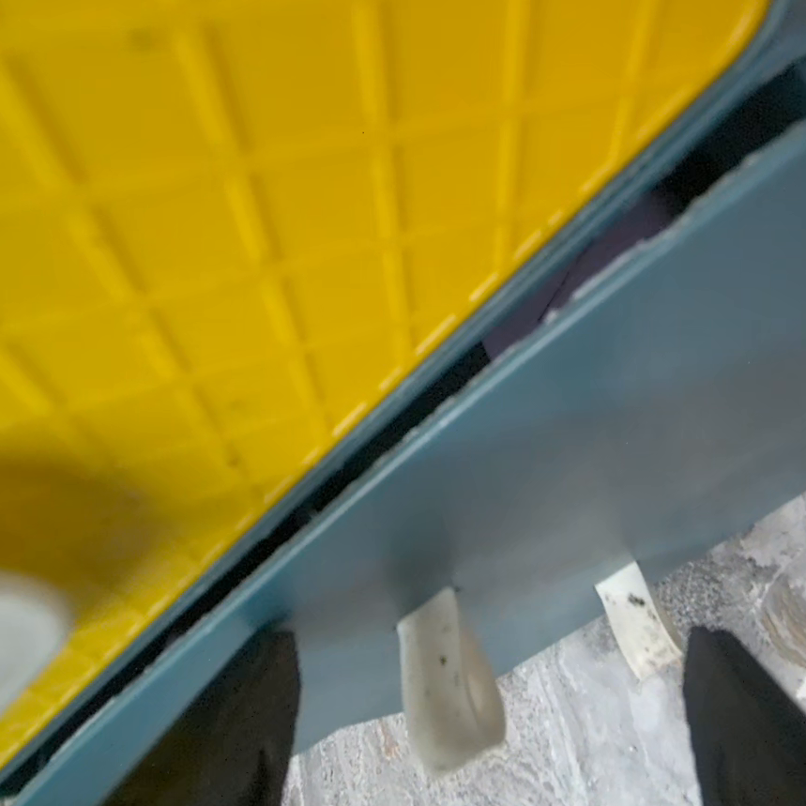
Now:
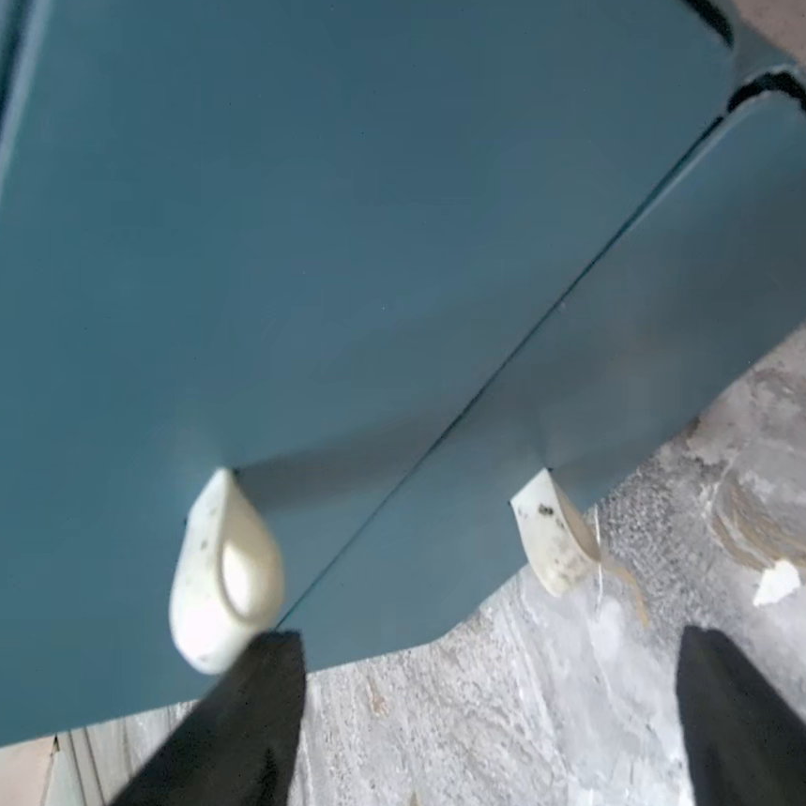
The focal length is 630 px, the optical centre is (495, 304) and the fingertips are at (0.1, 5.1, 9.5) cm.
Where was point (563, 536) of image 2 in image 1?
[654, 627]
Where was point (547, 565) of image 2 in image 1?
[636, 651]
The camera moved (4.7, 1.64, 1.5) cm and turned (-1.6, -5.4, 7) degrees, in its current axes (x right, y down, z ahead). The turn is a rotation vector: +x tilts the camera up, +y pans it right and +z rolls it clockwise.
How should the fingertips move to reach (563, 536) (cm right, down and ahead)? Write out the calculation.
Same point in image 1: (654, 627)
Lens distortion: small
Without the rotation = (654, 627) rotated by (1.6, 5.4, -7) degrees = (754, 589)
Parallax in x = 754 - 563 = 191 px
Pixels from centre = 754 - 495 = 259 px
Depth = (focal length × move right - pixels from centre × move ahead) / parallax = (630 × 4.7 - 259 × 1.5) / 191 = (2961 - 388.5) / 191 = 2572.5 / 191 = 13.5 cm
Right of the camera ≈ 1.5 cm
Down from the camera ≈ 4.6 cm
Offset = (right, down, depth) - fingertips = (1.5, 4.6, 13.5) - (0.1, 5.1, 9.5) = (1.4, -0.5, 4.0) cm
If I closed now, would that point be between the fingertips? no
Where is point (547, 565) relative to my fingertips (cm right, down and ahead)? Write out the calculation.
Same point in image 1: (636, 651)
Lens distortion: small
Without the rotation = (636, 651) rotated by (1.6, 5.4, -7) degrees = (738, 615)
Parallax in x = 738 - 547 = 191 px
Pixels from centre = 738 - 495 = 243 px
Depth = (focal length × move right - pixels from centre × move ahead) / parallax = (630 × 4.7 - 243 × 1.5) / 191 = (2961 - 364.5) / 191 = 2596.5 / 191 = 13.6 cm
Right of the camera ≈ 1.1 cm
Down from the camera ≈ 5.3 cm
Offset = (right, down, depth) - fingertips = (1.1, 5.3, 13.6) - (0.1, 5.1, 9.5) = (1.0, 0.2, 4.1) cm
If I closed now, would that point be between the fingertips? no
